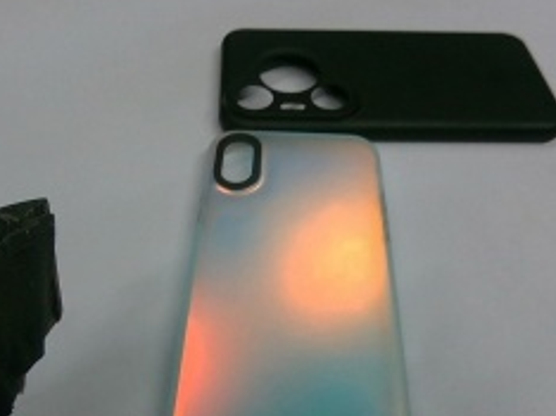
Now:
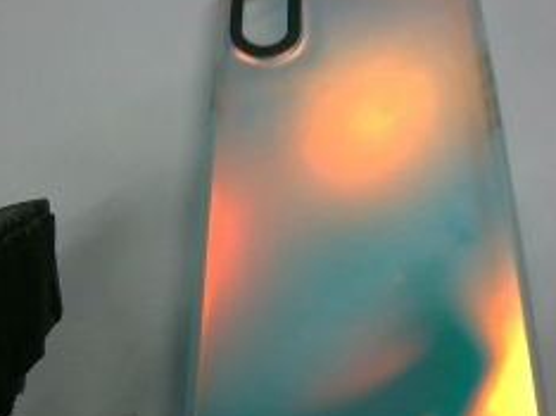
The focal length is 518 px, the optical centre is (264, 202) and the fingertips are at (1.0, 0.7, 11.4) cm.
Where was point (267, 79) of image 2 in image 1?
[236, 204]
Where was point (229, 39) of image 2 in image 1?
[212, 177]
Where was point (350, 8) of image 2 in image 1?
[295, 161]
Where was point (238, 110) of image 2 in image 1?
[216, 223]
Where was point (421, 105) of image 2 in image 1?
[340, 225]
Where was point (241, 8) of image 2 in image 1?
[221, 158]
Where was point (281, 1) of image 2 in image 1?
[249, 154]
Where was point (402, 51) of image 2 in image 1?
[328, 189]
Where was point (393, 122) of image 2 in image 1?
[321, 235]
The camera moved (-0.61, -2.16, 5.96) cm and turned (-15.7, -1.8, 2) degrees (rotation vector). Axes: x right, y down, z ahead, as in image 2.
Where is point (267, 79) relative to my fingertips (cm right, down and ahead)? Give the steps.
Same point in image 1: (236, 204)
Lens distortion: small
Without the rotation = (236, 204) rotated by (15.7, 1.8, -2) degrees = (249, 59)
Disparity in y = 59 − 79 = -20 px
Pixels from centre = 59 − 202 = -143 px
Depth = (focal length × move down − pixels from centre × move ahead) / disparity = (518 × (-2.16) − (-143) × 5.96) / (-20) = (-1118.88 − (-852.28)) / (-20) = -266.6 / (-20) = 13.3 cm
Right of the camera = (x − centre x) × depth / focal length = (267 − 264) × 13.3 / 518 = 0.1 cm
Down from the camera = (y − centre y) × depth / focal length = (79 − 202) × 13.3 / 518 = -3.2 cm
From the fingertips = (right, down, depth) − fingertips = (0.1, -3.2, 13.3) − (1.0, 0.7, 11.4) = (-0.9, -3.9, 1.9) cm
Would closing now pinch that exact spot? no
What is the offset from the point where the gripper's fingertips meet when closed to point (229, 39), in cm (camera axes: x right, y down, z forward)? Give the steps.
Same point in image 1: (212, 177)
Lens distortion: small
Without the rotation = (212, 177) rotated by (15.7, 1.8, -2) degrees = (223, 31)
Disparity in y = 31 − 39 = -8 px, too small to triangulate
Depth ≈ 13.7 cm
Right of the camera = (x − centre x) × depth / focal length = (229 − 264) × 13.7 / 518 = -0.9 cm
Down from the camera = (y − centre y) × depth / focal length = (39 − 202) × 13.7 / 518 = -4.3 cm
From the fingertips = (right, down, depth) − fingertips = (-0.9, -4.3, 13.7) − (1.0, 0.7, 11.4) = (-1.9, -5.0, 2.3) cm
Would closing now pinch that exact spot? no
